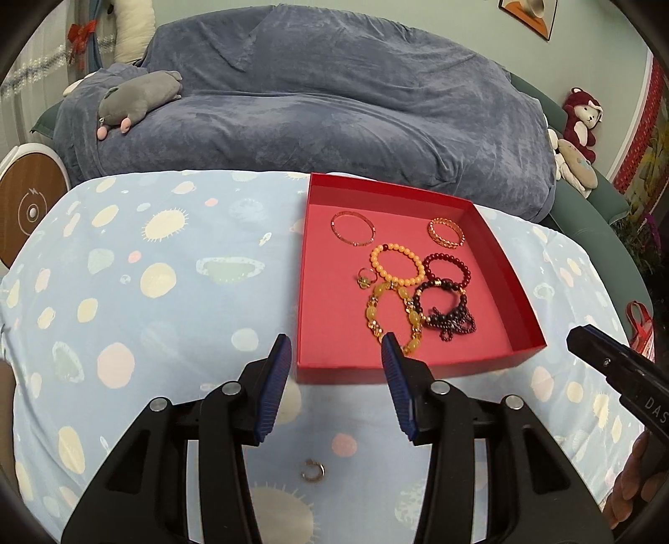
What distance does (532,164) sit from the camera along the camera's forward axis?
86.1 cm

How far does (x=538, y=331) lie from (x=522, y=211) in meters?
0.98

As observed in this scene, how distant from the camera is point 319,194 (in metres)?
0.33

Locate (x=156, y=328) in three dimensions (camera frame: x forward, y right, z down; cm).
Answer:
(19.3, -16.6, 5.3)

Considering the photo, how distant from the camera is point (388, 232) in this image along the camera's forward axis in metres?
0.33

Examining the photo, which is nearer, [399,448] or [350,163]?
[399,448]

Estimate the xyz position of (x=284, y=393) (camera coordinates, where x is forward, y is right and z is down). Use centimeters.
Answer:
(18.3, -4.0, 9.6)

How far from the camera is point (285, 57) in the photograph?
2.696 ft

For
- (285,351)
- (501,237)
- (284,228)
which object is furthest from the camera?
(501,237)

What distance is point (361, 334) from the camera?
22.7cm

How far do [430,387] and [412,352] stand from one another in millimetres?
154

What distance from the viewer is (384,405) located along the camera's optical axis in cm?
18.8

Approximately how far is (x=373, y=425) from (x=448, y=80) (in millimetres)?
1403

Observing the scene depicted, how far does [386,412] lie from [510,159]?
3.716ft

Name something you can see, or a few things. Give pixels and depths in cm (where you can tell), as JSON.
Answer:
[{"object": "gold cuff", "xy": [445, 232], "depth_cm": 35.0}, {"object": "thin bangle", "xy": [353, 228]}, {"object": "dark red bead bracelet", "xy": [445, 268]}, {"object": "red box", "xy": [446, 367], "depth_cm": 17.5}, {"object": "orange bead bracelet", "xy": [397, 264]}, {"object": "yellow stone bracelet", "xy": [391, 318]}]

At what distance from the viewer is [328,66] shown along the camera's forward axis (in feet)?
2.80

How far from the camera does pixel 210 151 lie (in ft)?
2.22

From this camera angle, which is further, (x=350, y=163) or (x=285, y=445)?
(x=350, y=163)
